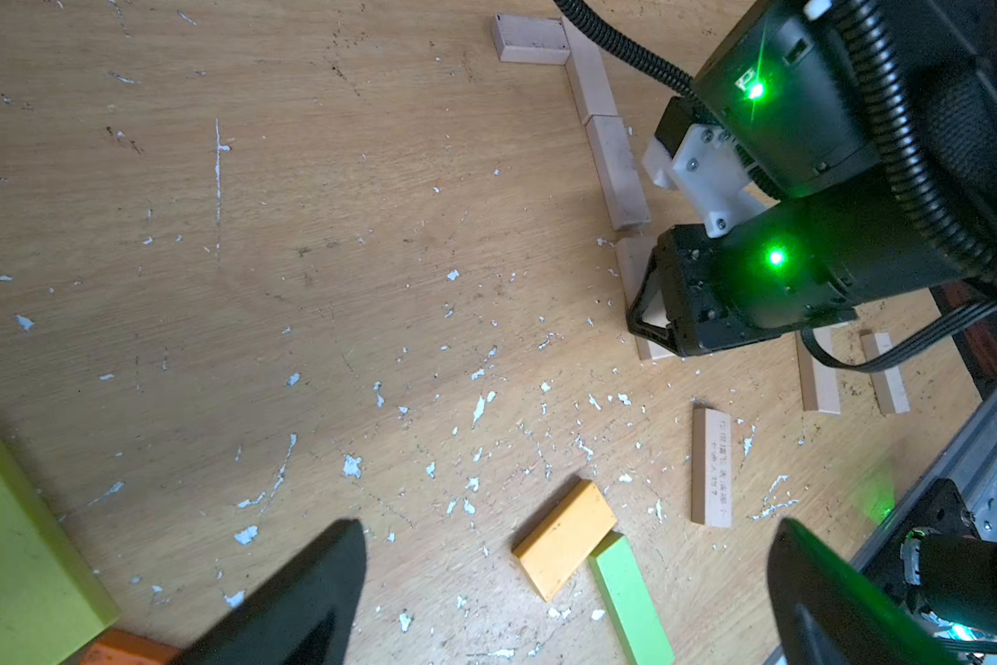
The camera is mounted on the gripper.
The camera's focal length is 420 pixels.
How wide is the yellow block at (578, 523), for grasping purposes? Don't use digits.
three centimetres

Estimate the camera's range to the green block at (611, 559). Don't use digits.
twenty-five centimetres

Calculate the distance from the yellow block at (578, 523) to the green block at (611, 559). Don't use digits.
three centimetres

